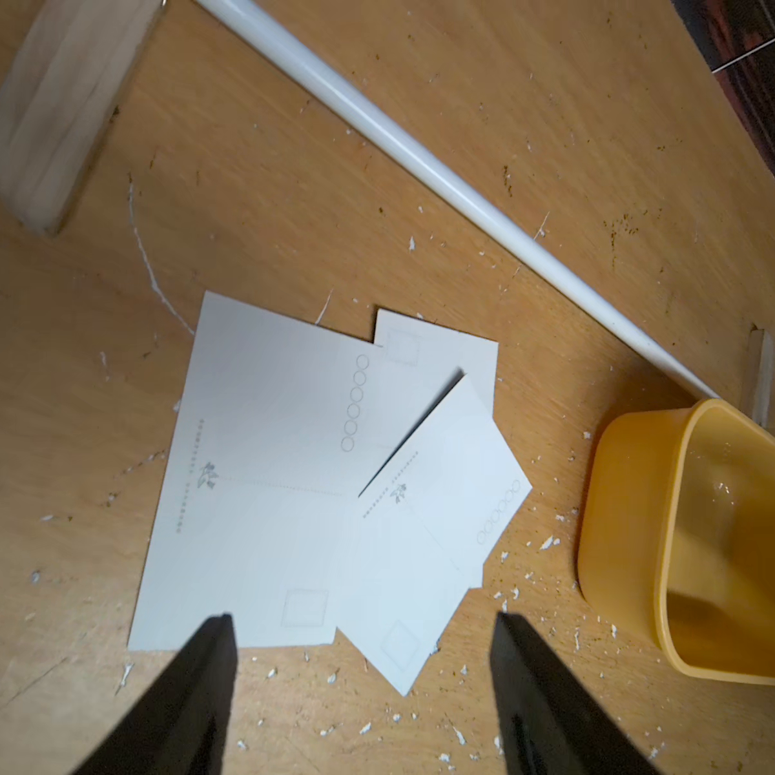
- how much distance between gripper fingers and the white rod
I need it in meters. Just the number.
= 0.227
